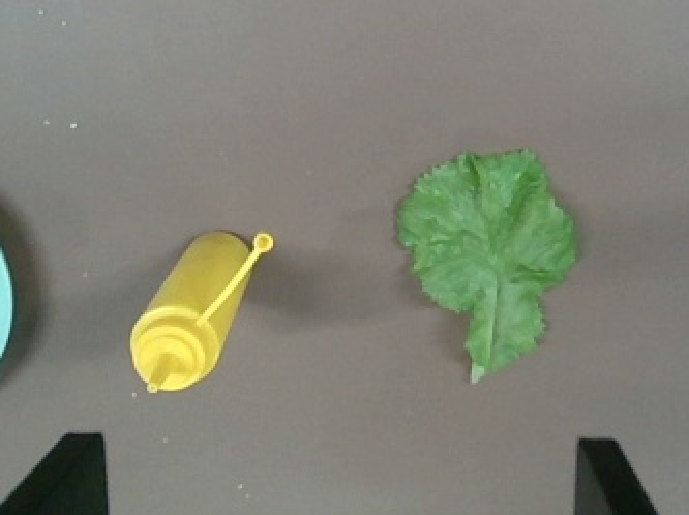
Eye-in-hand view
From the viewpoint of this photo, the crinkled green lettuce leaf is 55.7 cm away.
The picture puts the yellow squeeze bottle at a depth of 41.9 cm.
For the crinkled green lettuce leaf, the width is 11.0 cm.
